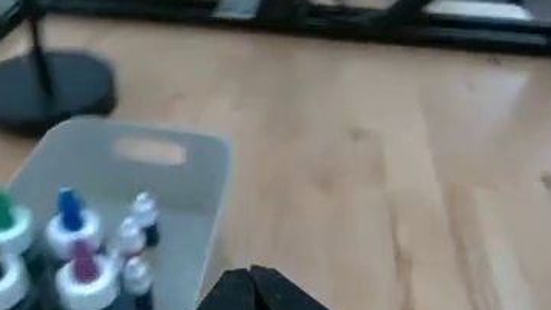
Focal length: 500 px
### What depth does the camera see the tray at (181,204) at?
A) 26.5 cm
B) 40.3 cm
B

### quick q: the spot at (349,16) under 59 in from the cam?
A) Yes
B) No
A

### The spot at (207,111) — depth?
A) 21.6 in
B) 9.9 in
A

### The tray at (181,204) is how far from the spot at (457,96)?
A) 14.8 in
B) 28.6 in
A

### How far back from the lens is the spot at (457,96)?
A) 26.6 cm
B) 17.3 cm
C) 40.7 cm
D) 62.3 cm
D

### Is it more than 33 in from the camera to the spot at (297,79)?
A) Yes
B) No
B

